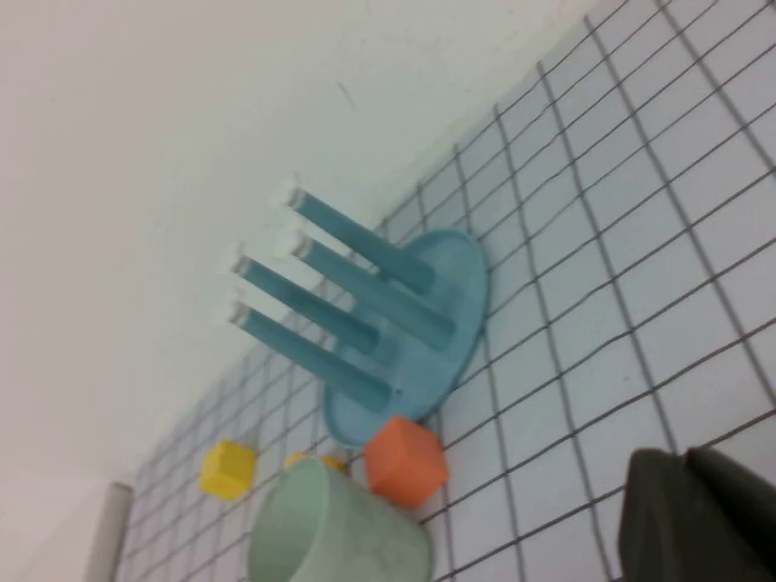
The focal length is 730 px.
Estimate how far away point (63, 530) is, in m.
1.000
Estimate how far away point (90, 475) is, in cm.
94.1
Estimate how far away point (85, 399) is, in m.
0.837
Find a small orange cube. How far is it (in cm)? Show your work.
Position in the image: (406, 461)
Endpoints: (375, 435), (435, 494)
Size in the image = sqrt((435 - 375)**2 + (494 - 435)**2) = 84 px
True size ~ 4.8 cm
Distance from the camera = focal length * true size / size in the image = 730 * 4.8 / 84 = 41.7 cm
